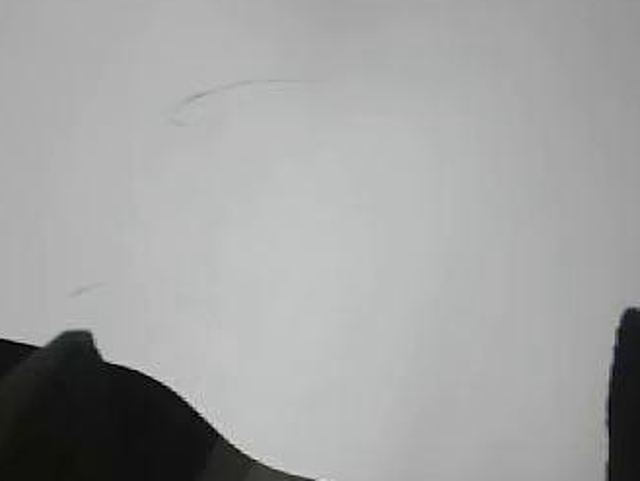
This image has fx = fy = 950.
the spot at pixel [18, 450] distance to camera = 9.4 cm
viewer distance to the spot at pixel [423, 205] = 30.9 cm
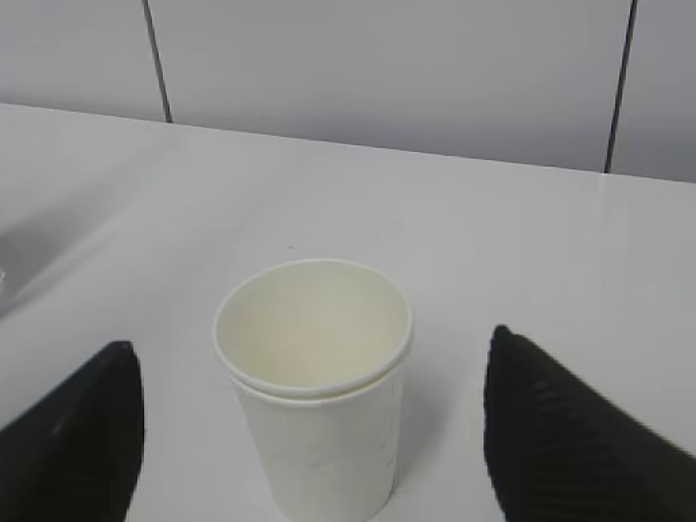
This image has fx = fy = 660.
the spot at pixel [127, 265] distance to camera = 44.1 cm
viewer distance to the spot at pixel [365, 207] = 48.0 cm
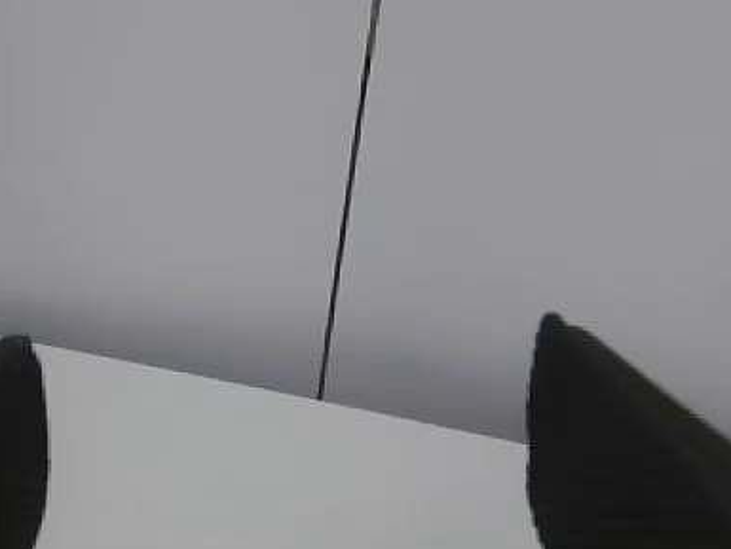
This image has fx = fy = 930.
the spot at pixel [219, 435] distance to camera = 60.2 cm
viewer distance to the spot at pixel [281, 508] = 55.7 cm
